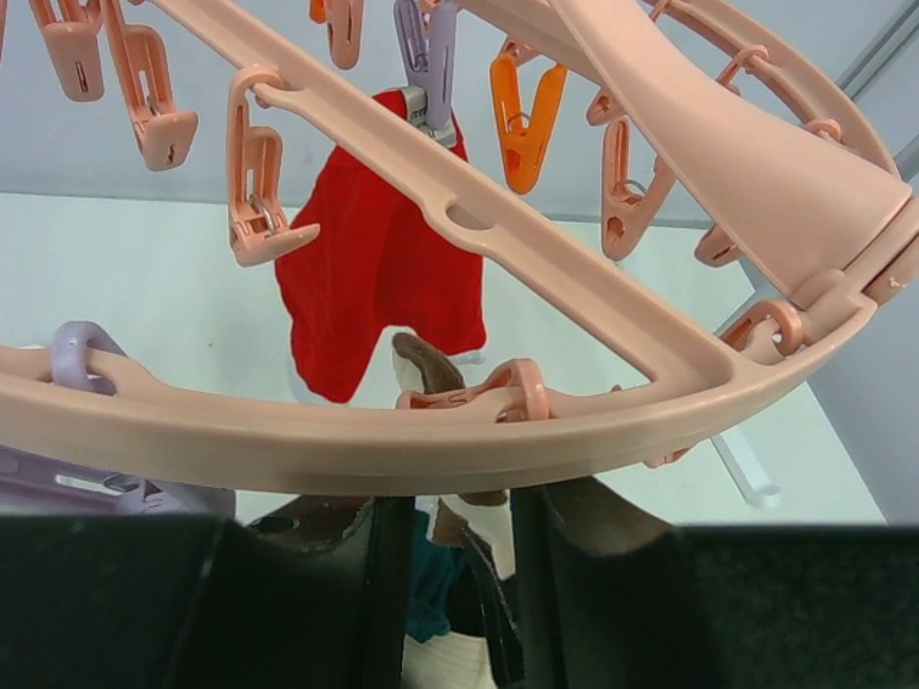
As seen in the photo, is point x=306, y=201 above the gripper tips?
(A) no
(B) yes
B
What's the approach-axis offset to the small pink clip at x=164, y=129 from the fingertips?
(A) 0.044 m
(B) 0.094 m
B
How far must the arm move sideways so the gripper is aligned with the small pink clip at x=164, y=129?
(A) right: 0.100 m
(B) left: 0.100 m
B
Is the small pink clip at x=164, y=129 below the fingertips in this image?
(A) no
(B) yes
A
